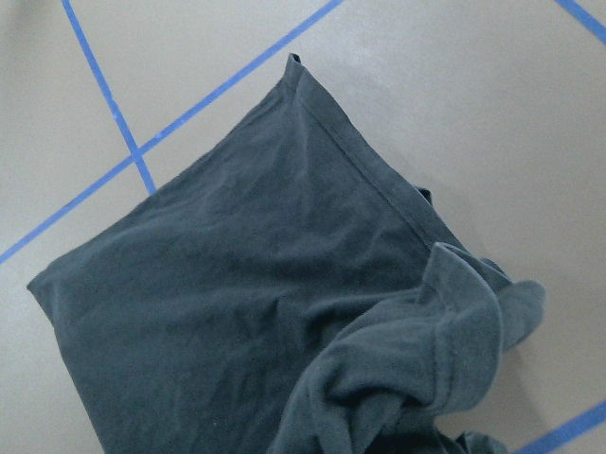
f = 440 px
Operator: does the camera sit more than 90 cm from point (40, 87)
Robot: No
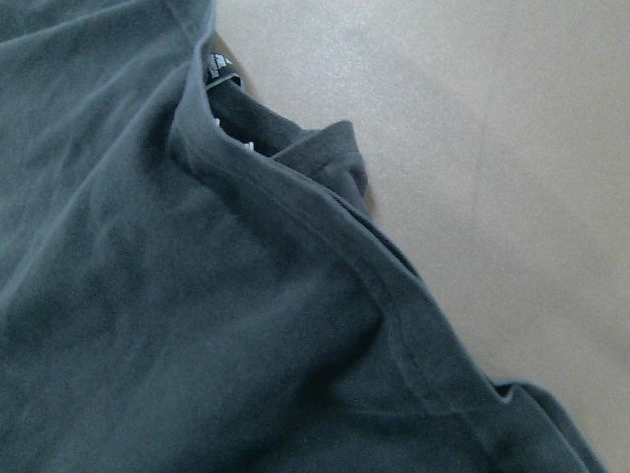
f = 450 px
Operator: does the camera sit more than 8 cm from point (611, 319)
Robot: Yes
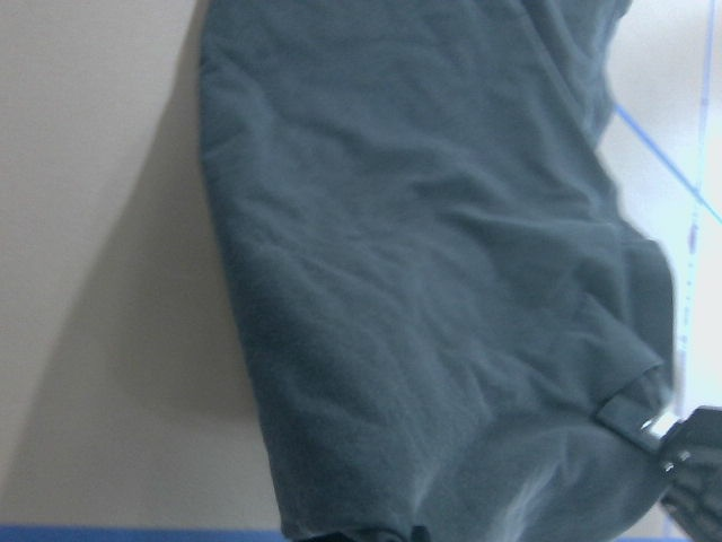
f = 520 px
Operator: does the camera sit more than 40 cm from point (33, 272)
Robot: No
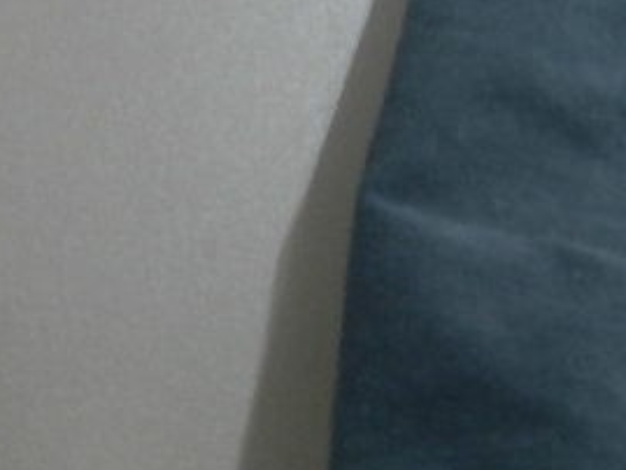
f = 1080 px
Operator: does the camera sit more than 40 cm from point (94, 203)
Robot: No
